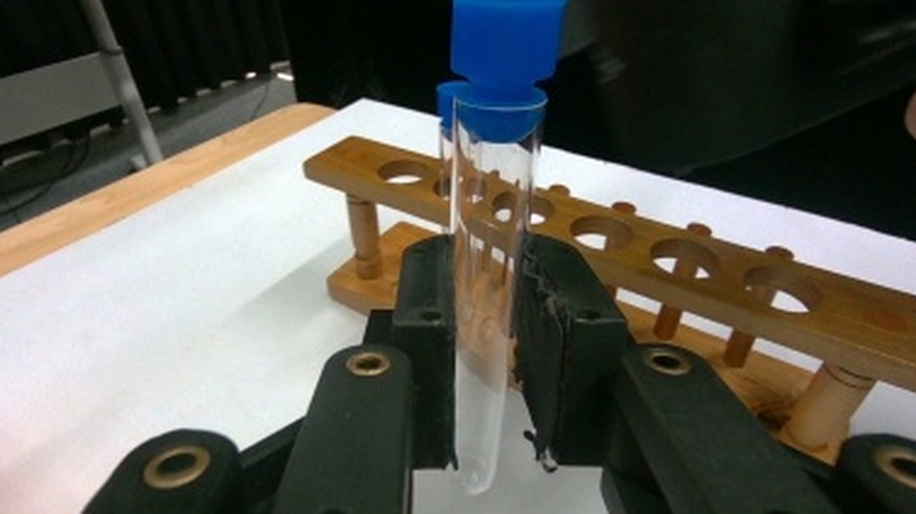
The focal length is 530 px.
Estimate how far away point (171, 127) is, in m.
1.998
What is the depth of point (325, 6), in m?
1.303
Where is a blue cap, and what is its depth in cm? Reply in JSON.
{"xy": [505, 25], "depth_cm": 6.1}
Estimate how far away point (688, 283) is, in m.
0.170
